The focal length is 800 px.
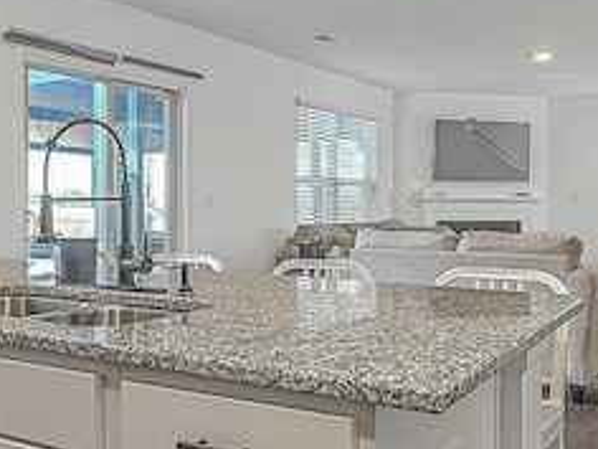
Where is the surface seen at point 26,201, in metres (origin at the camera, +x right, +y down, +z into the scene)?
(-1.53, -0.13, 4.41)

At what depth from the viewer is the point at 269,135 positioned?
21.4 ft

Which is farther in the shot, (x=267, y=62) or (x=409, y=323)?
(x=267, y=62)

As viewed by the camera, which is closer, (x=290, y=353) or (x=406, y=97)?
(x=290, y=353)

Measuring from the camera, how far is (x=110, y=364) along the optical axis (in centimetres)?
134

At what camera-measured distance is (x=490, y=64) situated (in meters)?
7.14

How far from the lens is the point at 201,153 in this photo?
18.9 feet

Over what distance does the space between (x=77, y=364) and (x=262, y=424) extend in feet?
1.29

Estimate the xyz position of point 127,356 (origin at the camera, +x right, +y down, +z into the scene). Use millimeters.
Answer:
(-275, 211, 1267)

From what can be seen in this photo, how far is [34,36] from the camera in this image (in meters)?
4.36

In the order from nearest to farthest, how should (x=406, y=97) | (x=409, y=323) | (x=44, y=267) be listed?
(x=409, y=323) → (x=44, y=267) → (x=406, y=97)

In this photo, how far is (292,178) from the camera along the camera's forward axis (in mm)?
6820

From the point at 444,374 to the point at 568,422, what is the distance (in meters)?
3.22

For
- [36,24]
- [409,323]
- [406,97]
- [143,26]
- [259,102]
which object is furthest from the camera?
[406,97]

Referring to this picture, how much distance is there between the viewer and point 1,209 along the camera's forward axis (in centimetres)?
423

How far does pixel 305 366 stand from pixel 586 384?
3.74 meters

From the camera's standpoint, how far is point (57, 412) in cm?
138

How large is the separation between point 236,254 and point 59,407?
4.79 metres

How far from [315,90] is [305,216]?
1.15m

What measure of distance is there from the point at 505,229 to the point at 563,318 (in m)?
7.83

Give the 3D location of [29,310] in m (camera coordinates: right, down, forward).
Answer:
(-0.73, 0.23, 2.12)

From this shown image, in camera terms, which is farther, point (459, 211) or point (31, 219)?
point (459, 211)

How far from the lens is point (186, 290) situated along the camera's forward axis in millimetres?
2022
